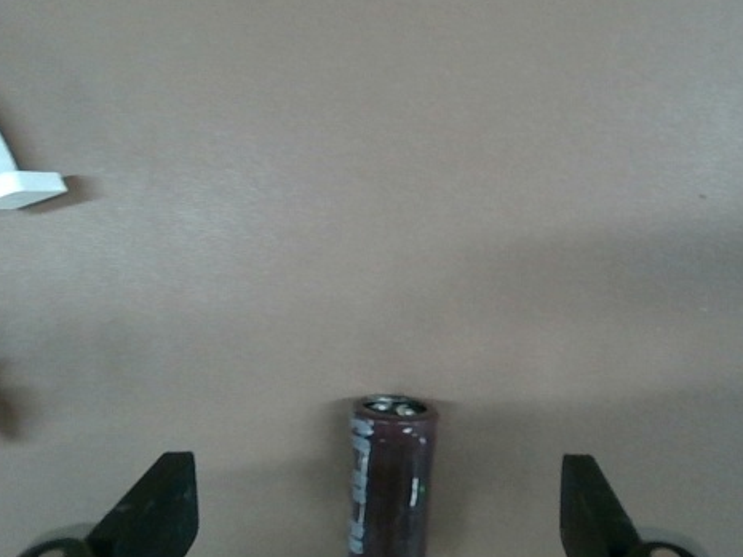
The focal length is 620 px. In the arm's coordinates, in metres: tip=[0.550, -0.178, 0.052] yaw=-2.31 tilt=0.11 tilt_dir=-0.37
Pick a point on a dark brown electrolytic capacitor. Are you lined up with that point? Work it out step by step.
Dark brown electrolytic capacitor: pixel (392, 426)
Where the gripper would land: (388, 453)
Error right in the image ≈ 0.000 m
Error up in the image ≈ 0.008 m
Image right, in the arm's axes = (cos(yaw), sin(yaw)) = (cos(-2.31), sin(-2.31)) = (-0.674, -0.739)
Image up, in the arm's axes = (-sin(yaw), cos(yaw)) = (0.739, -0.674)
Move = error right * image right + error up * image up = 0.000 * (-0.674, -0.739) + 0.008 * (0.739, -0.674) = (0.006, -0.005) m
New position = tip + move = (0.550, -0.178) + (0.006, -0.005) = (0.556, -0.183) m
Distance to move = sqrt(0.006^2 + (-0.005)^2) = 0.008 m
Lined up (within 0.02 m)? 0.008 < 0.02, so yes
